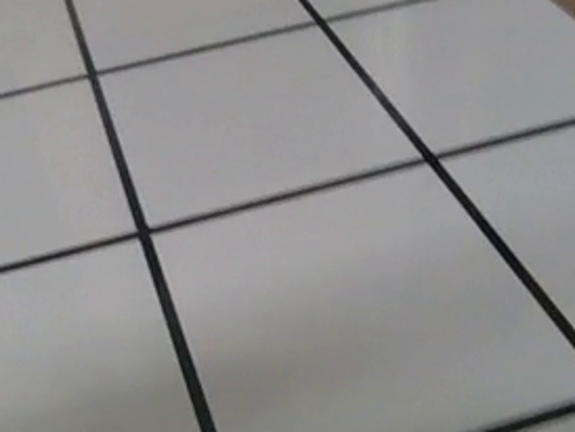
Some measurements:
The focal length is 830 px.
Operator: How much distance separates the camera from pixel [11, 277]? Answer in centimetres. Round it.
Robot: around 25 cm
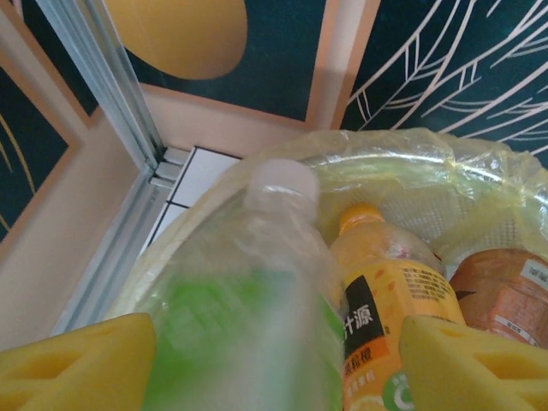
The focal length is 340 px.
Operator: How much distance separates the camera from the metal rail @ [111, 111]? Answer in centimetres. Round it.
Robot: around 42 cm
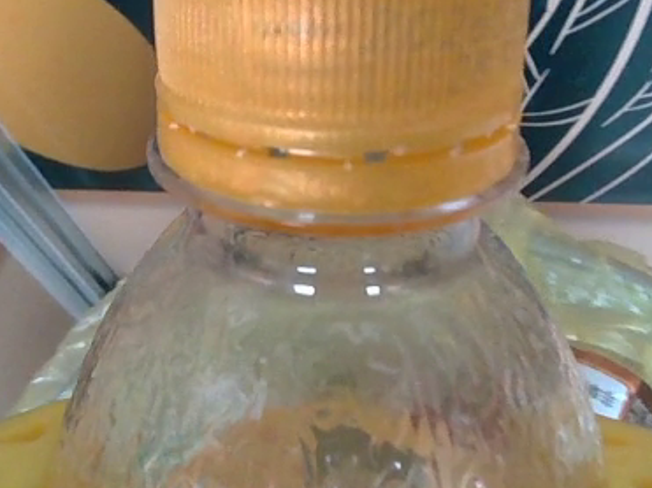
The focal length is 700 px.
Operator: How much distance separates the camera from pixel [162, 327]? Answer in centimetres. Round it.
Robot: around 7 cm
